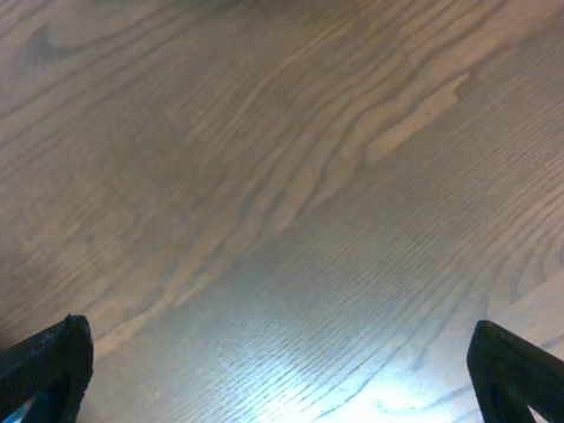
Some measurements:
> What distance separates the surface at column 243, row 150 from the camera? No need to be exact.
roughly 35 centimeters
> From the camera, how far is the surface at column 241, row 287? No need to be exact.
roughly 36 centimeters
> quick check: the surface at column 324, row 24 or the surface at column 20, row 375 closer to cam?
the surface at column 20, row 375
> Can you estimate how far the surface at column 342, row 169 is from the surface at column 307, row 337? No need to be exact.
roughly 16 centimeters
